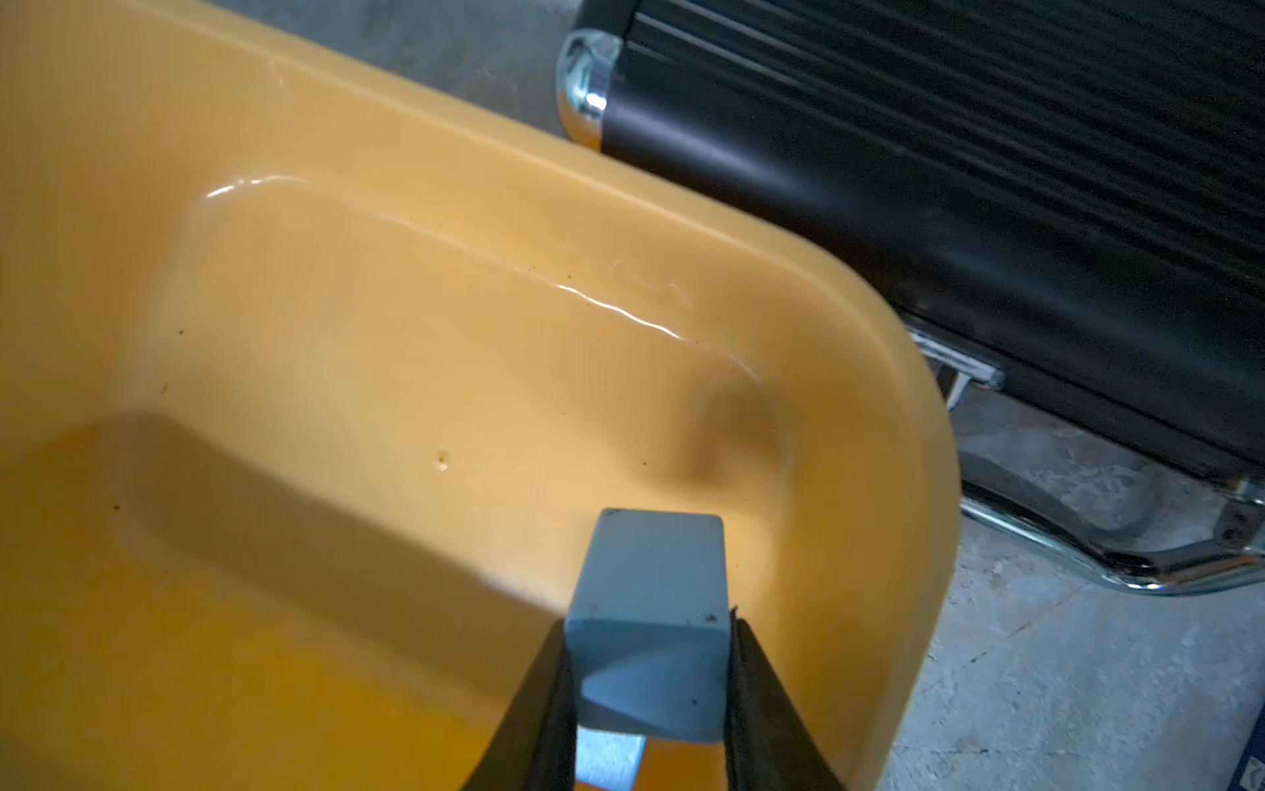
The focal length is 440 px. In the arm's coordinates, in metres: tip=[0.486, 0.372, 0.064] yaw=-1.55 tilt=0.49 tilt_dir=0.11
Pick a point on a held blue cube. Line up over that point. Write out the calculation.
Held blue cube: at (651, 583)
Going straight down, the gripper lands at: (645, 644)
Error right in the picture ≈ 0.001 m
Error up in the picture ≈ 0.016 m
Picture right, in the arm's axes = (cos(yaw), sin(yaw)) = (cos(-1.55), sin(-1.55)) = (0.021, -1.000)
Picture up, in the arm's axes = (-sin(yaw), cos(yaw)) = (1.000, 0.021)
Move = error right × picture right + error up × picture up = 0.001 × (0.021, -1.000) + 0.016 × (1.000, 0.021) = (0.016, -0.001) m
Goal = tip + move = (0.486, 0.372) + (0.016, -0.001) = (0.502, 0.371) m
Length of the move = √(0.016² + (-0.001)²) = 0.016 m
Lined up before moving (within 0.02 m)? 0.016 < 0.02, so yes
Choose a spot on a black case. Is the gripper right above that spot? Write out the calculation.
Black case: at (957, 172)
Going straight down, the gripper lands at: (645, 644)
Error right in the picture ≈ 0.055 m
Error up in the picture ≈ 0.087 m
Picture right, in the arm's axes = (cos(yaw), sin(yaw)) = (cos(-1.55), sin(-1.55)) = (0.021, -1.000)
Picture up, in the arm's axes = (-sin(yaw), cos(yaw)) = (1.000, 0.021)
Move = error right × picture right + error up × picture up = 0.055 × (0.021, -1.000) + 0.087 × (1.000, 0.021) = (0.088, -0.053) m
Goal = tip + move = (0.486, 0.372) + (0.088, -0.053) = (0.574, 0.319) m
Length of the move = √(0.088² + (-0.053)²) = 0.103 m
Lined up (within 0.02 m)? 0.103 ≥ 0.02, so no
